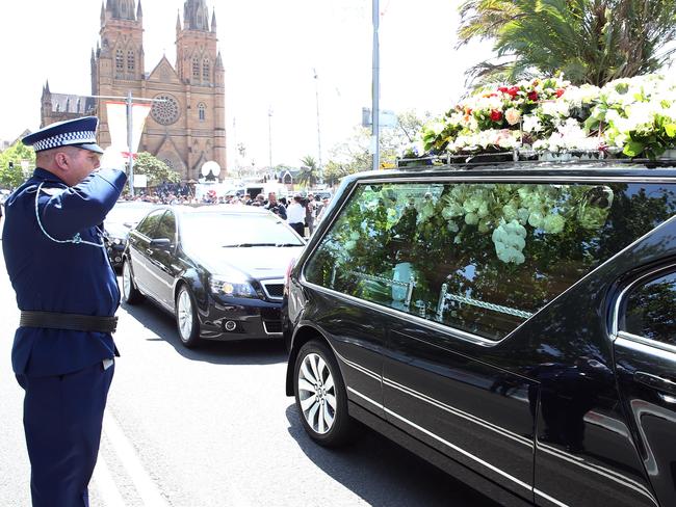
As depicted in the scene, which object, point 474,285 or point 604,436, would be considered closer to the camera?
point 604,436

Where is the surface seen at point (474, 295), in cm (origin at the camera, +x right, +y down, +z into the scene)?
(66, 20, 303)

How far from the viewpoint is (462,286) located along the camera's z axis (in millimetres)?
3117

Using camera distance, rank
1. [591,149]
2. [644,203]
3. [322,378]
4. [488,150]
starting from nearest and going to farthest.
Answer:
1. [644,203]
2. [591,149]
3. [488,150]
4. [322,378]

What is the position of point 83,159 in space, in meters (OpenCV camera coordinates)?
(-1.06, -0.39, 2.62)

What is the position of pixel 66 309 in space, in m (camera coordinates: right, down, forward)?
(-1.11, 0.23, 2.57)

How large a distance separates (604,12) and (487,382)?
27.6 feet

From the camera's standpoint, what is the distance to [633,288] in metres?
2.27

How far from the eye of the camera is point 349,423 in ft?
12.8

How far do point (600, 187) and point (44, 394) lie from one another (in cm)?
242

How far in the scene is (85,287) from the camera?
2.60m

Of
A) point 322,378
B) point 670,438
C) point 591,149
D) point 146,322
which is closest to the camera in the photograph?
point 670,438

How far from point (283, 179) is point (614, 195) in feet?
246

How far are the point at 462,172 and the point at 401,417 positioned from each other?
133 centimetres

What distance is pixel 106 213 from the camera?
2.51 metres

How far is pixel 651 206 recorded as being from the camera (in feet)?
7.68

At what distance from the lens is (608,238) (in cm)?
250

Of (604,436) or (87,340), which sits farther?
(87,340)

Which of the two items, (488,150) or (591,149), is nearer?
(591,149)

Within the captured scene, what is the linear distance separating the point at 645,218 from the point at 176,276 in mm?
5548

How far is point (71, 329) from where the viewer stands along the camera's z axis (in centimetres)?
258

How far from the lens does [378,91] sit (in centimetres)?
1184

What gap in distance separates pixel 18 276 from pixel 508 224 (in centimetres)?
218
